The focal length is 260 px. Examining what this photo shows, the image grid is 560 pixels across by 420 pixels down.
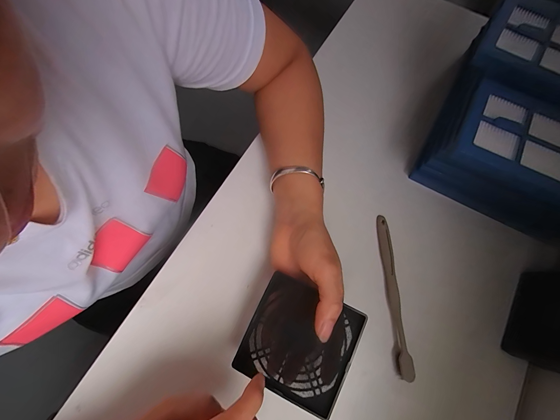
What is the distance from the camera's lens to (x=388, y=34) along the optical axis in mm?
585

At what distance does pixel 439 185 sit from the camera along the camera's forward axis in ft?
1.060

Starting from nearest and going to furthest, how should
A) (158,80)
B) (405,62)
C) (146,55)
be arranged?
(146,55), (158,80), (405,62)

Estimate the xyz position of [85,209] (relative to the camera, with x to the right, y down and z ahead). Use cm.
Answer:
(-17.3, -0.1, 23.3)

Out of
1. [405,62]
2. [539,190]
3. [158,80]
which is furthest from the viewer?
[405,62]

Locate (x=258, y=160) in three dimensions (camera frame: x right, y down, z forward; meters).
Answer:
(-0.027, -0.064, 0.340)

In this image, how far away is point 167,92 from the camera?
9.11 inches

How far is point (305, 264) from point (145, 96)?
0.198 m

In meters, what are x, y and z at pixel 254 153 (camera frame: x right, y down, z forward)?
(-0.033, -0.074, 0.342)

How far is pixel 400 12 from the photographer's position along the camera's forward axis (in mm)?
512

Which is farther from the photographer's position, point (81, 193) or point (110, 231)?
point (110, 231)

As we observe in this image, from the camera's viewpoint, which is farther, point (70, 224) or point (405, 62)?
point (405, 62)

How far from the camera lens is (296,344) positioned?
247 millimetres

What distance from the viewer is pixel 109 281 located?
296 millimetres

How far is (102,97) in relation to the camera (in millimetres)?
189

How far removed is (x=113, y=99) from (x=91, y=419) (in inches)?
11.85

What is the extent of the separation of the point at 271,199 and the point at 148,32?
0.662 feet

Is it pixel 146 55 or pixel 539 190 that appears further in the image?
pixel 539 190

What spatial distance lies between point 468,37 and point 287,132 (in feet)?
1.391

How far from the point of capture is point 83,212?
0.762ft

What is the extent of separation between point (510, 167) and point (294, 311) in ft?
0.777

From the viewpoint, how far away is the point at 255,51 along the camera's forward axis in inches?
9.85

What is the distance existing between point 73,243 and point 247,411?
0.204m
